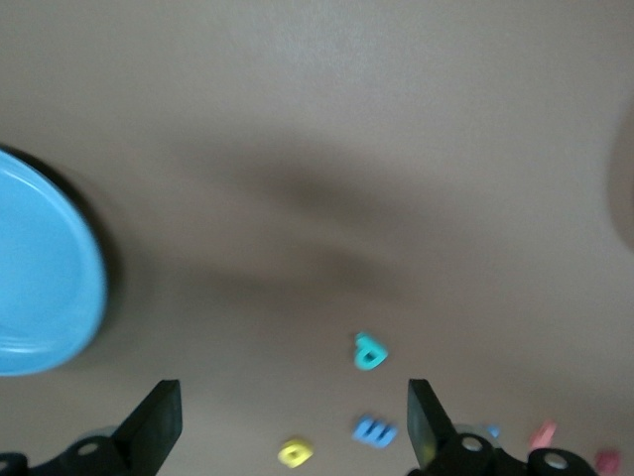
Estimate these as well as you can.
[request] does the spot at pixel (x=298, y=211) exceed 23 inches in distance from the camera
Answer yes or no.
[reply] No
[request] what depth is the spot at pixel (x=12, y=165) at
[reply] 11.1 inches
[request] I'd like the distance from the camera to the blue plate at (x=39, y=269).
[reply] 12.4 inches
